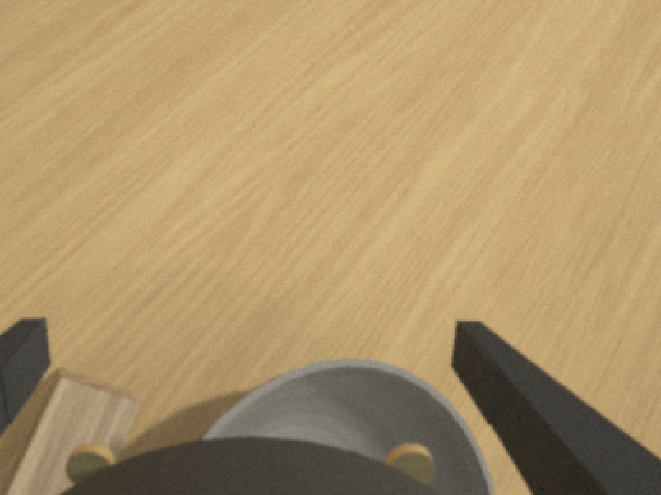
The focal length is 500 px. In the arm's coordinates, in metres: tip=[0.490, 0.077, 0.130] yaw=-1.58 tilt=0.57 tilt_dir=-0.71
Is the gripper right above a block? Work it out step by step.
Block: at (69, 426)
Going straight down, the gripper lands at: (154, 309)
Offset right in the image ≈ -0.033 m
Offset up in the image ≈ -0.037 m
Image right, in the arm's axes = (cos(yaw), sin(yaw)) = (cos(-1.58), sin(-1.58)) = (-0.009, -1.000)
Image up, in the arm's axes = (-sin(yaw), cos(yaw)) = (1.000, -0.009)
Move = offset right × image right + offset up × image up = -0.033 × (-0.009, -1.000) + (-0.037) × (1.000, -0.009) = (-0.037, 0.033) m
Target = tip + move = (0.490, 0.077) + (-0.037, 0.033) = (0.453, 0.110) m
Length of the move = √((-0.037)² + 0.033²) = 0.050 m
Lined up (within 0.02 m)? 0.050 ≥ 0.02, so no
